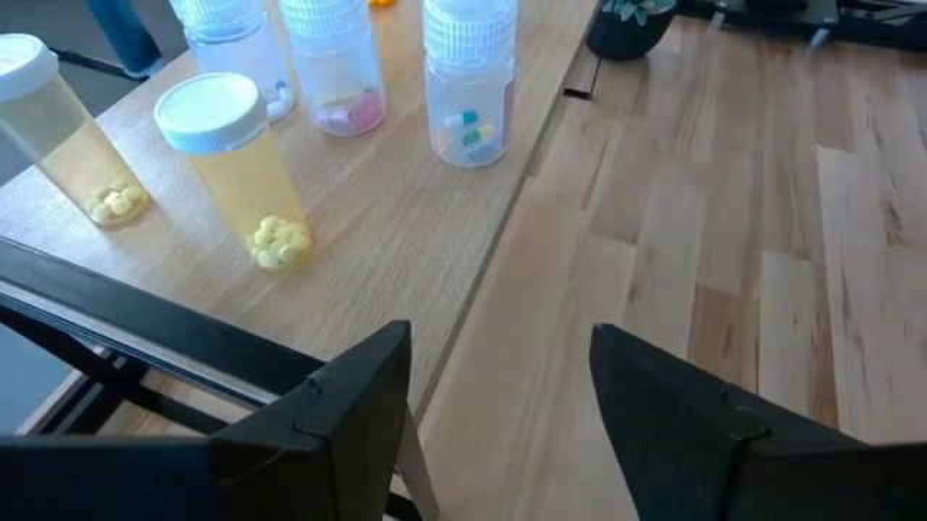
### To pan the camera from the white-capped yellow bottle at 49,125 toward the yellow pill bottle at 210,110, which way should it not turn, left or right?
Left

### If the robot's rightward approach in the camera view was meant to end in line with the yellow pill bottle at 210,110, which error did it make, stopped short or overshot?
Overshot

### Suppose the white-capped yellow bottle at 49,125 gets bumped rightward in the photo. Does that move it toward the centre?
Yes

